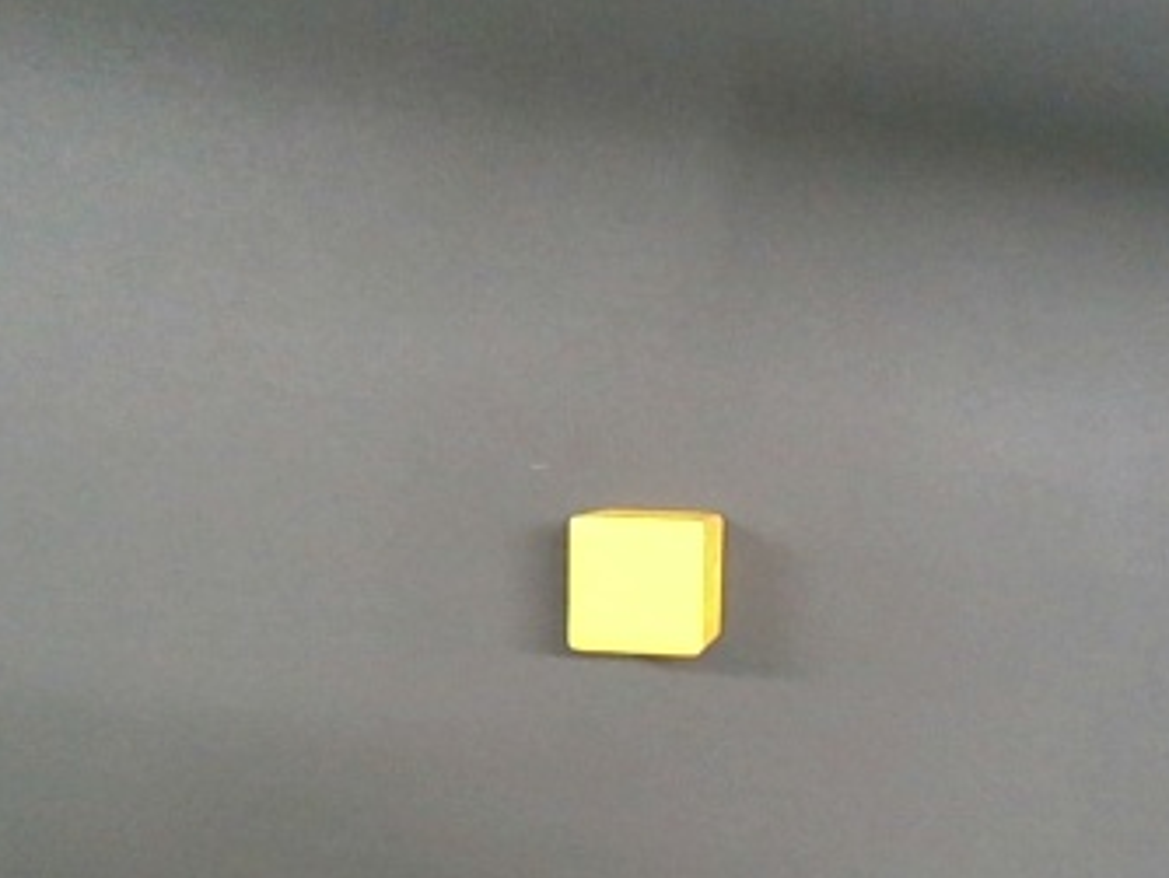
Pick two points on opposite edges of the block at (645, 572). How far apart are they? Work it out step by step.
True size ≈ 5.3 cm
Edges: (645, 508), (645, 655)
Size in pixels = 655 − 508 = 147 px
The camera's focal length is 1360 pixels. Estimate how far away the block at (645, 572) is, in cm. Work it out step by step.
Distance = focal length × true size / size in pixels = 1360 × 5.3 / 147 = 49.0 cm
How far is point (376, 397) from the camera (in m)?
0.540
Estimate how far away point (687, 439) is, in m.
0.533
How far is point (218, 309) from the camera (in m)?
0.540
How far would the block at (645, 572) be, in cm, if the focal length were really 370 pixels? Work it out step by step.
Distance = focal length × true size / size in pixels = 370 × 5.3 / 147 = 13.3 cm
